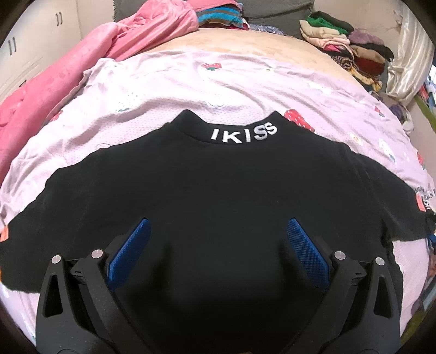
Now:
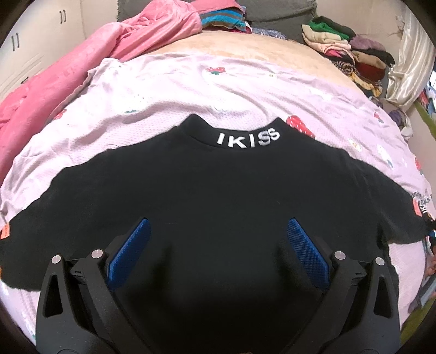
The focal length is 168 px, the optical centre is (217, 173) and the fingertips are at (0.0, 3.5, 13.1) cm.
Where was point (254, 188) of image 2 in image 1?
[251, 185]
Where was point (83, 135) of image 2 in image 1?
[76, 135]
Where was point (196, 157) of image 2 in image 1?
[189, 154]
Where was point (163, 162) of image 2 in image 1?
[156, 160]
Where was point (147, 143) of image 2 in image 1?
[140, 141]
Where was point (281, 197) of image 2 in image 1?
[279, 195]
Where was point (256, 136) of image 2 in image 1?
[251, 131]
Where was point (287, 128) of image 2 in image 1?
[284, 122]
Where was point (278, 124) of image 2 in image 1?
[276, 117]
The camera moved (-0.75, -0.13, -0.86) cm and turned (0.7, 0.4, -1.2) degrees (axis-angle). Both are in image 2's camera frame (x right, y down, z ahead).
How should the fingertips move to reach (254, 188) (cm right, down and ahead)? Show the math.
In image 1: (251, 185)
Lens distortion: small
With the camera's turn undone = (251, 185) rotated by (-0.7, -0.4, 1.2) degrees = (250, 188)
Parallax in x = 250 − 254 = -4 px, too small to triangulate
Depth ≈ 17.3 cm
Right of the camera = (x − centre x) × depth ÷ focal length = (254 − 217) × 17.3 ÷ 168 = 3.8 cm
Down from the camera = (y − centre y) × depth ÷ focal length = (188 − 173) × 17.3 ÷ 168 = 1.5 cm
Offset = (right, down, depth) − fingertips = (3.8, 1.5, 17.3) − (0.0, 3.5, 13.1) = (3.8, -2.0, 4.2) cm
Would closing now pinch that exact spot? no
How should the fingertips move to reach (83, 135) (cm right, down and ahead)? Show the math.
In image 1: (76, 135)
Lens distortion: too large to triangulate
Depth ≈ 18.9 cm
Right of the camera ≈ -20.4 cm
Down from the camera ≈ -5.8 cm
Offset = (right, down, depth) − fingertips = (-20.4, -5.8, 18.9) − (0.0, 3.5, 13.1) = (-20.4, -9.3, 5.8) cm
Would closing now pinch that exact spot? no
